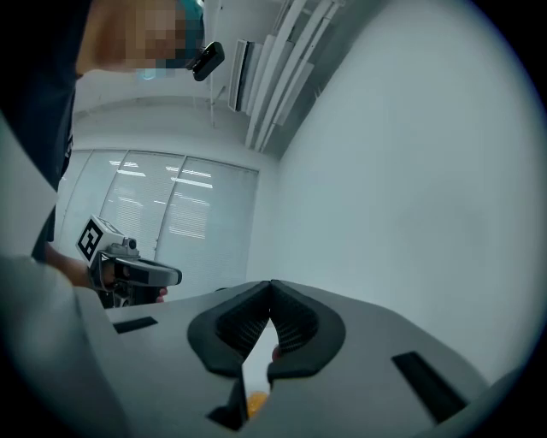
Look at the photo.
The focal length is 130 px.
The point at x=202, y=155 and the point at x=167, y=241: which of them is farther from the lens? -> It would be the point at x=202, y=155.
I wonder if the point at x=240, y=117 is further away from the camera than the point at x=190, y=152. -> Yes.
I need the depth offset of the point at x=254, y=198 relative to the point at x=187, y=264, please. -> The point at x=254, y=198 sits 1.5 ft further back.
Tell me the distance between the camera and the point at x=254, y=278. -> Approximately 4.7 ft.
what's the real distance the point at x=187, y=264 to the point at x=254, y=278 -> About 2.6 ft apart.
